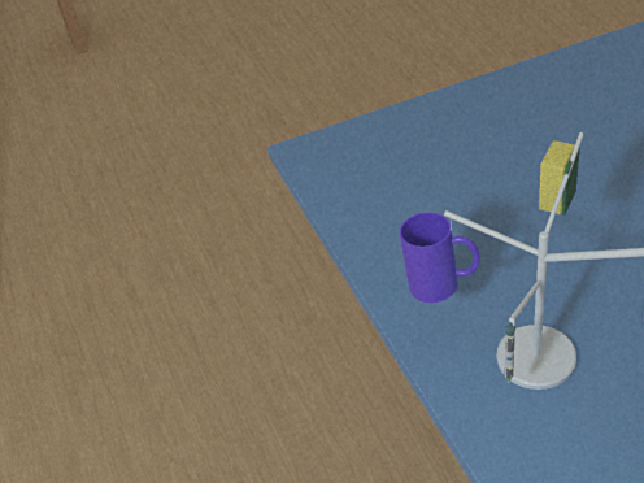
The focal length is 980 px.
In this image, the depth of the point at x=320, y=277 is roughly 2.84 m.
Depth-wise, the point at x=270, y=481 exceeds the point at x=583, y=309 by 0.83 m.
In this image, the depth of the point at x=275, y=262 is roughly 2.90 m.
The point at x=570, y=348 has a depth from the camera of 1.47 m.
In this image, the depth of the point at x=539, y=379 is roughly 1.43 m.
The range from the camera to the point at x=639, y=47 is 2.04 m.
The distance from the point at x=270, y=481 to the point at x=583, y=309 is 1.09 m.
